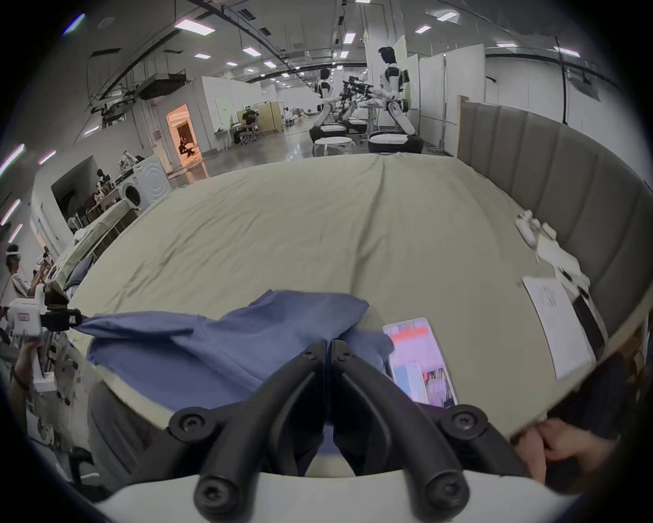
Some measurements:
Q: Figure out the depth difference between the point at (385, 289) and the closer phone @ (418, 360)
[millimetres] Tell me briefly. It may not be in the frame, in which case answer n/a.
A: About 91 mm further away.
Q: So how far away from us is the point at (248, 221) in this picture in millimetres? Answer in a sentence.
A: Its depth is about 493 mm.
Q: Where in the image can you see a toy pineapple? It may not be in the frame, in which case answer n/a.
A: n/a
